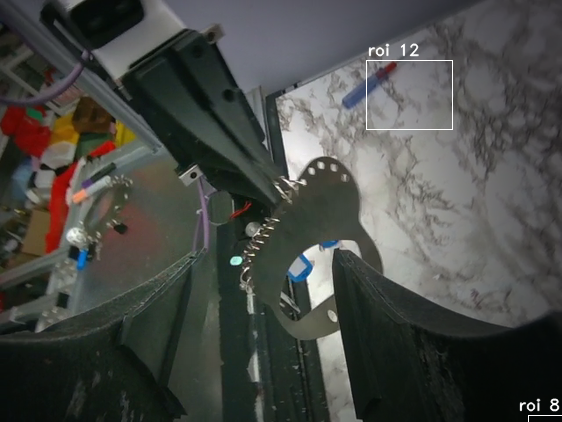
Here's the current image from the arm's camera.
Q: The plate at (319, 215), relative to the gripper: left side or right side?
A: Right
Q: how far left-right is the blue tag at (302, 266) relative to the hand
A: Right by 0.019 metres
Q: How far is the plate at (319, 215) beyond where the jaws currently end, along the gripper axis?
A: 0.048 metres
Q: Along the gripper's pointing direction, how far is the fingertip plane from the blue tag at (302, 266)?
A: 0.042 metres
